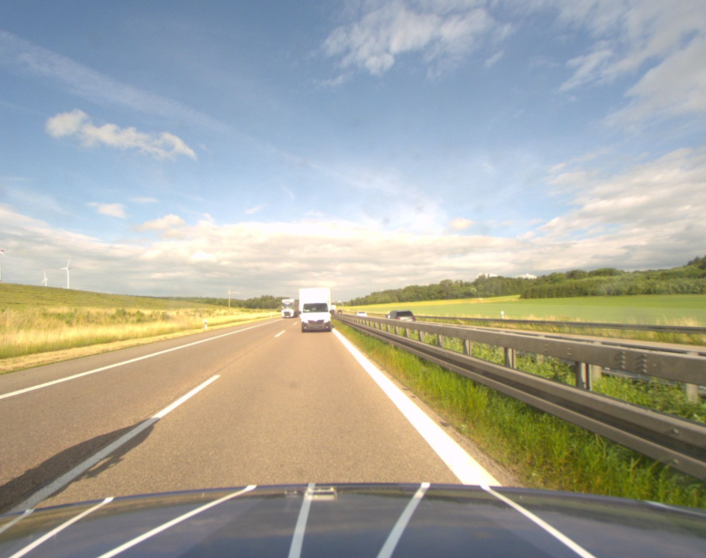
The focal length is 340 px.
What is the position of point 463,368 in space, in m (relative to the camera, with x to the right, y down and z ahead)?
(1.65, 1.37, 5.31)

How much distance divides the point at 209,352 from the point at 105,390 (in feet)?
21.5

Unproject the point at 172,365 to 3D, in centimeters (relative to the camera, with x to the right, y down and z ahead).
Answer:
(-585, 274, 998)

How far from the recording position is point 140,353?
13448 mm

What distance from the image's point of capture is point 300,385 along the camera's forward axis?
7.07 meters

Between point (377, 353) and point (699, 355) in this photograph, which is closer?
point (377, 353)

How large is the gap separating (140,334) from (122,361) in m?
13.6

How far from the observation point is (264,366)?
956 centimetres

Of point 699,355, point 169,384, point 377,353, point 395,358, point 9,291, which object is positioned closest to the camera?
point 169,384

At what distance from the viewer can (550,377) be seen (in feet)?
13.6

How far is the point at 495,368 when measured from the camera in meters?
5.96

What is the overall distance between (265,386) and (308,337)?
12.2 m

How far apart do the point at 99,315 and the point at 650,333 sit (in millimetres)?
49806

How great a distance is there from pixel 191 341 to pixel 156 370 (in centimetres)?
989

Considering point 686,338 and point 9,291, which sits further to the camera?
point 9,291

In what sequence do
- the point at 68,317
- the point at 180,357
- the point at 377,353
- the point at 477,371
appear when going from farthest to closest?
the point at 68,317
the point at 180,357
the point at 377,353
the point at 477,371

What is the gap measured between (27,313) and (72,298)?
34908 millimetres

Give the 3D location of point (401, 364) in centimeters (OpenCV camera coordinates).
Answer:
(111, 204, 814)

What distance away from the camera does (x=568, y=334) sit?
2262cm

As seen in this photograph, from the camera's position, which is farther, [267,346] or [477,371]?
[267,346]

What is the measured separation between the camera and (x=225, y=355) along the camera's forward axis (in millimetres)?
12166

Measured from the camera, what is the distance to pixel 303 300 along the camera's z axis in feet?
77.2

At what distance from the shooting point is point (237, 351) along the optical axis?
43.5ft
